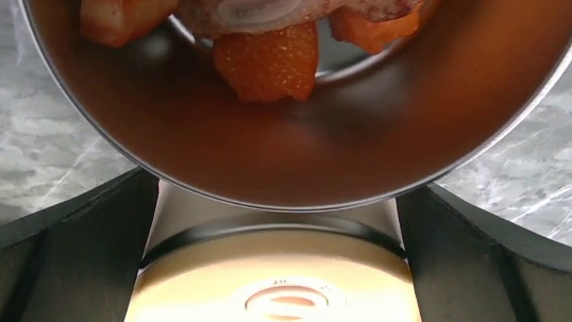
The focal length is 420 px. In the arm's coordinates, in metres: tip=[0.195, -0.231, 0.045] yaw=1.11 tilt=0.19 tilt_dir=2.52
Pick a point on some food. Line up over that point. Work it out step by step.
Food: pixel (267, 66)
Where the gripper would land: (276, 176)
Error right in the image ≈ -0.002 m
Error up in the image ≈ 0.038 m
Image right, in the arm's axes = (cos(yaw), sin(yaw)) = (cos(1.11), sin(1.11)) = (0.445, 0.896)
Image up, in the arm's axes = (-sin(yaw), cos(yaw)) = (-0.896, 0.445)
Move = error right × image right + error up × image up = -0.002 × (0.445, 0.896) + 0.038 × (-0.896, 0.445) = (-0.035, 0.015) m
New position = tip + move = (0.195, -0.231) + (-0.035, 0.015) = (0.160, -0.216) m
Distance to move = √((-0.035)² + 0.015²) = 0.038 m
Lined up before moving (within 0.02 m)? 0.038 ≥ 0.02, so no
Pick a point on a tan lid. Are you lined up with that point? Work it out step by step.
Tan lid: pixel (267, 304)
Where the gripper would land: (276, 176)
Error right in the image ≈ -0.004 m
Error up in the image ≈ -0.029 m
Image right, in the arm's axes = (cos(yaw), sin(yaw)) = (cos(1.11), sin(1.11)) = (0.445, 0.896)
Image up, in the arm's axes = (-sin(yaw), cos(yaw)) = (-0.896, 0.445)
Move = error right × image right + error up × image up = -0.004 × (0.445, 0.896) + (-0.029) × (-0.896, 0.445) = (0.024, -0.016) m
New position = tip + move = (0.195, -0.231) + (0.024, -0.016) = (0.219, -0.247) m
Distance to move = √(0.024² + (-0.016)²) = 0.029 m
Lined up (within 0.02 m)? 0.029 ≥ 0.02, so no
